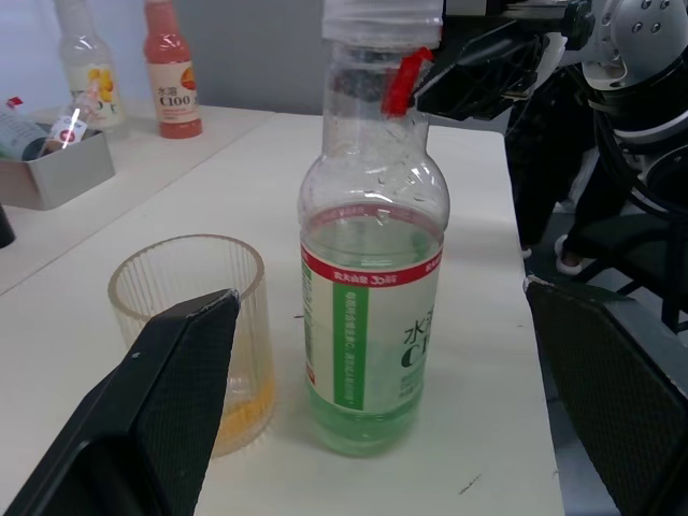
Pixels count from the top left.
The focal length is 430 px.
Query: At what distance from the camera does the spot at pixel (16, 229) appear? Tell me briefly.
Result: The spot at pixel (16, 229) has a depth from the camera of 16.0 inches.
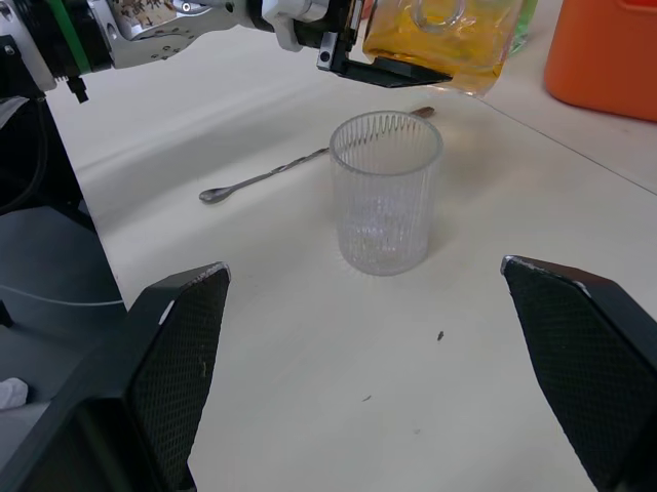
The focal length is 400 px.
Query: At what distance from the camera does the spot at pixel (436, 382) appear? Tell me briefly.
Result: The spot at pixel (436, 382) has a depth from the camera of 9.2 inches.
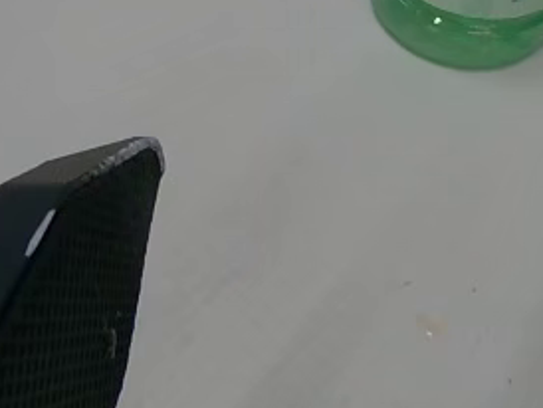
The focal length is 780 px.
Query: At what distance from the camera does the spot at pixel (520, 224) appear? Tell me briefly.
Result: The spot at pixel (520, 224) has a depth from the camera of 8.1 inches.
